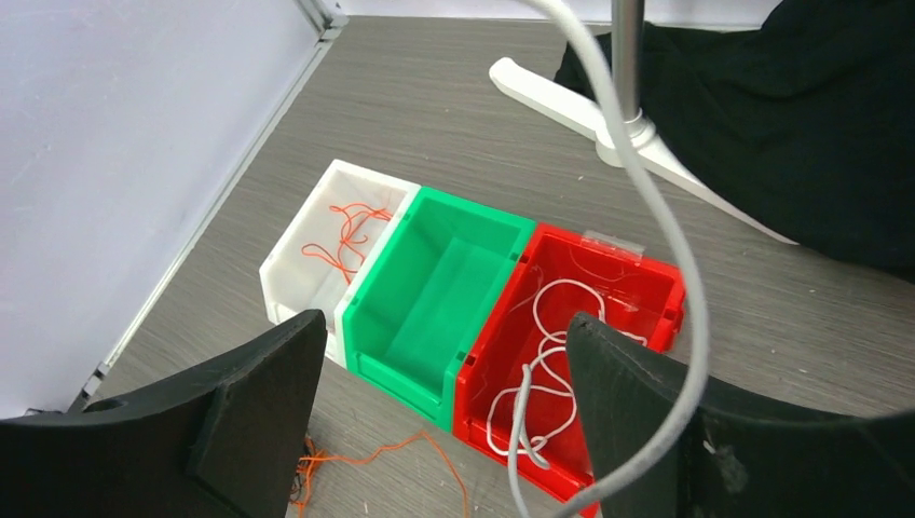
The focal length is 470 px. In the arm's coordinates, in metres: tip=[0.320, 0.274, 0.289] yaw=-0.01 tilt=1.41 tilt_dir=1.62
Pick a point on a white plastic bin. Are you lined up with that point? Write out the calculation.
White plastic bin: pixel (283, 283)
Going straight down, the gripper lands at: (565, 447)
Offset right in the image ≈ -0.259 m
Offset up in the image ≈ 0.166 m
Image right, in the arm's axes = (cos(yaw), sin(yaw)) = (cos(-0.01), sin(-0.01)) = (1.000, -0.010)
Image up, in the arm's axes = (-sin(yaw), cos(yaw)) = (0.010, 1.000)
Move = offset right × image right + offset up × image up = -0.259 × (1.000, -0.010) + 0.166 × (0.010, 1.000) = (-0.257, 0.169) m
Goal = tip + move = (0.320, 0.274) + (-0.257, 0.169) = (0.063, 0.443) m
Distance to move = √((-0.257)² + 0.169²) = 0.308 m
Lined up (within 0.02 m)? 0.308 ≥ 0.02, so no
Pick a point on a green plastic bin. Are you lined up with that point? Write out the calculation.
Green plastic bin: pixel (401, 377)
Going straight down, the gripper lands at: (565, 447)
Offset right in the image ≈ -0.125 m
Offset up in the image ≈ 0.058 m
Image right, in the arm's axes = (cos(yaw), sin(yaw)) = (cos(-0.01), sin(-0.01)) = (1.000, -0.010)
Image up, in the arm's axes = (-sin(yaw), cos(yaw)) = (0.010, 1.000)
Move = offset right × image right + offset up × image up = -0.125 × (1.000, -0.010) + 0.058 × (0.010, 1.000) = (-0.124, 0.059) m
Goal = tip + move = (0.320, 0.274) + (-0.124, 0.059) = (0.196, 0.333) m
Distance to move = √((-0.124)² + 0.059²) = 0.137 m
Lined up (within 0.02 m)? 0.137 ≥ 0.02, so no
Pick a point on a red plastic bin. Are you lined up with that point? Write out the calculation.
Red plastic bin: pixel (499, 324)
Going straight down, the gripper lands at: (565, 447)
Offset right in the image ≈ -0.029 m
Offset up in the image ≈ 0.080 m
Image right, in the arm's axes = (cos(yaw), sin(yaw)) = (cos(-0.01), sin(-0.01)) = (1.000, -0.010)
Image up, in the arm's axes = (-sin(yaw), cos(yaw)) = (0.010, 1.000)
Move = offset right × image right + offset up × image up = -0.029 × (1.000, -0.010) + 0.080 × (0.010, 1.000) = (-0.028, 0.080) m
Goal = tip + move = (0.320, 0.274) + (-0.028, 0.080) = (0.292, 0.354) m
Distance to move = √((-0.028)² + 0.080²) = 0.085 m
Lined up (within 0.02 m)? 0.085 ≥ 0.02, so no
